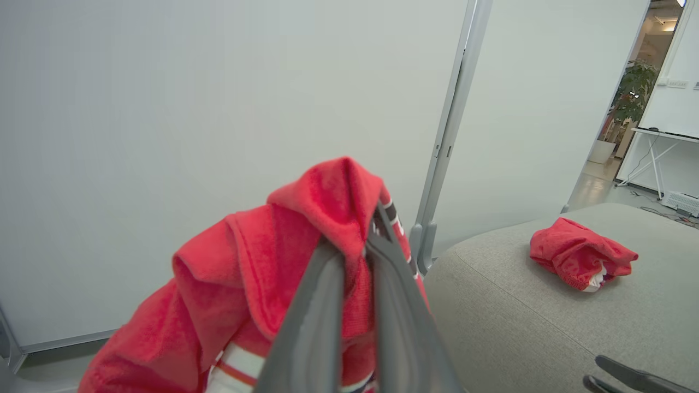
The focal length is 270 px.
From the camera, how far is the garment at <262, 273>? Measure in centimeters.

9.6 centimeters.

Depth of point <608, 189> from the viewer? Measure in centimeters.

313.5 centimeters.

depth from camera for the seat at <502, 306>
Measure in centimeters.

45.2 centimeters.

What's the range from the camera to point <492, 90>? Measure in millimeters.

792 millimeters.

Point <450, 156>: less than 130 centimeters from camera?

Yes.

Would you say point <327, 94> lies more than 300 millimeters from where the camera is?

Yes.

